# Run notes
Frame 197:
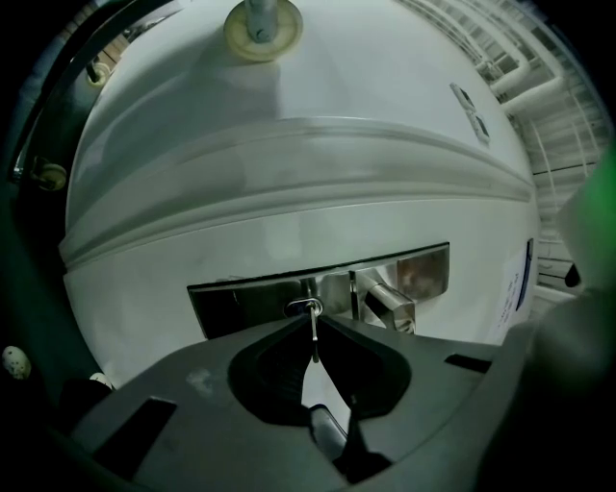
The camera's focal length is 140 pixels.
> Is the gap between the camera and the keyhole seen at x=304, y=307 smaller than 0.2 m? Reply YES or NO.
YES
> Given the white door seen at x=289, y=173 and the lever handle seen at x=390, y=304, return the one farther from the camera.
white door
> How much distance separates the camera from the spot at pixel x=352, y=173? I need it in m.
0.143
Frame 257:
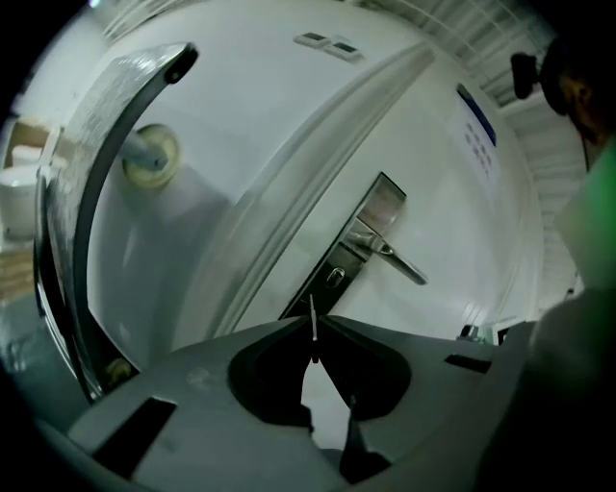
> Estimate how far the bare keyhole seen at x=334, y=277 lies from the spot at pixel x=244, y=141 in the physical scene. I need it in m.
0.289
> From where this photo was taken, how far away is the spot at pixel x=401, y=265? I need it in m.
0.186
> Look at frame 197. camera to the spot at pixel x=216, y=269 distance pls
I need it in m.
0.130
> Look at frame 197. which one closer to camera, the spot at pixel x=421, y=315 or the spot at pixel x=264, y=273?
spot at pixel x=264, y=273
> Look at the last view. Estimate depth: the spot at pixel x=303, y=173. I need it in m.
0.226
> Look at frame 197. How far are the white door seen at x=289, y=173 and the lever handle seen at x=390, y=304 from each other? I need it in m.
0.150
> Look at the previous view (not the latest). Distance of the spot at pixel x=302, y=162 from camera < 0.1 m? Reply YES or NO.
NO
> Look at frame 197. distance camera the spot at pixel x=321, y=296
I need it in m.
0.130
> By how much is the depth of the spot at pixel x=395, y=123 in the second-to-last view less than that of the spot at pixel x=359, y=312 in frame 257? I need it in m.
0.118
